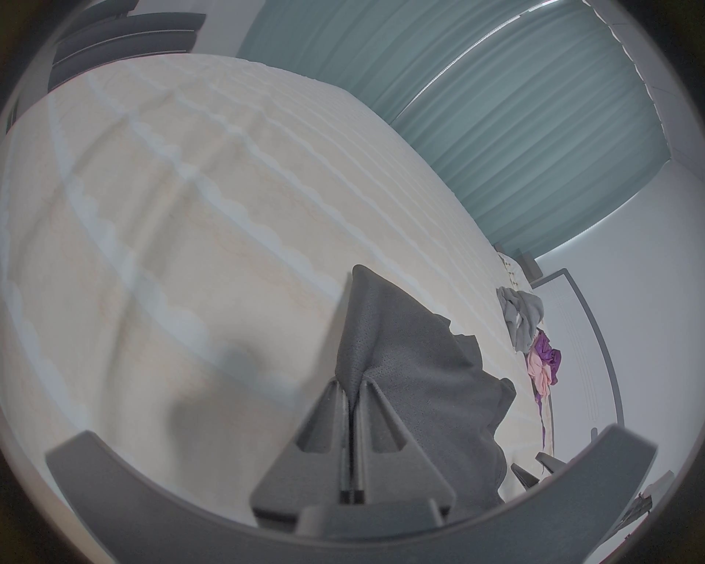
The camera is separated from the point at (515, 229) by fifty-one inches.
In the real scene, the point at (515, 229) and the point at (208, 242) are separated by seventy-seven inches, point to point.
Weighing the point at (459, 273) against the point at (432, 299) for camera distance, the nearer is the point at (432, 299).
Seen from the camera, the point at (189, 269) lies at a depth of three inches.
The front-to-back separation from the point at (208, 242) back to the point at (277, 163) is three inches.
The estimated depth of the point at (389, 149) from the camera is twenty inches.
